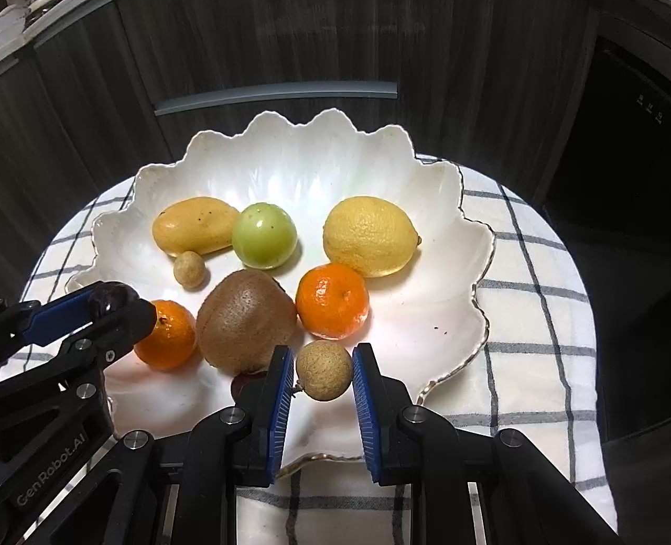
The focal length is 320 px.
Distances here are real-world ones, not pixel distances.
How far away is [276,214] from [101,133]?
34.60 inches

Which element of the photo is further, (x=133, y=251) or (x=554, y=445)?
(x=133, y=251)

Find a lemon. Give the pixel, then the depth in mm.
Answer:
[368, 236], 196 mm

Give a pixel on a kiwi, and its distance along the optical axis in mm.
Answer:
[244,322], 170 mm

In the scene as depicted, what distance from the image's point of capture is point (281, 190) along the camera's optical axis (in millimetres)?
288

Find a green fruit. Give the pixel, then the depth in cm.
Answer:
(264, 235), 21.9 cm

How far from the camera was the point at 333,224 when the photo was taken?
0.679 ft

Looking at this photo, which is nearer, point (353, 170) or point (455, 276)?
point (455, 276)

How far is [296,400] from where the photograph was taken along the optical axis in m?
0.187

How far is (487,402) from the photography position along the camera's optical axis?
0.603 feet

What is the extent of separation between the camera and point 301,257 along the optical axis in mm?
253

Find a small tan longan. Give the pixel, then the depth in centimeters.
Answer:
(324, 370), 11.0 centimeters

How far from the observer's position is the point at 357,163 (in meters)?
0.269

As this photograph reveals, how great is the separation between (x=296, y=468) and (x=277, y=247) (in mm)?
148

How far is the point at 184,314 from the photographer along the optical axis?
0.195 meters

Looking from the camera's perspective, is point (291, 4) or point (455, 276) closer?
point (455, 276)

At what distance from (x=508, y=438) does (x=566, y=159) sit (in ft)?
2.514

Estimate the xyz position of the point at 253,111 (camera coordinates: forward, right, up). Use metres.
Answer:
(0.656, -0.184, 0.366)

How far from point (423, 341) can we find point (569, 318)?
139mm

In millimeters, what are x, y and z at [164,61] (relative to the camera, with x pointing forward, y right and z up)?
(544, -383, 481)

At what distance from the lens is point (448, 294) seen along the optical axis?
7.42 inches

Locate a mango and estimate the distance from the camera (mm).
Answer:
[194,225], 235 mm
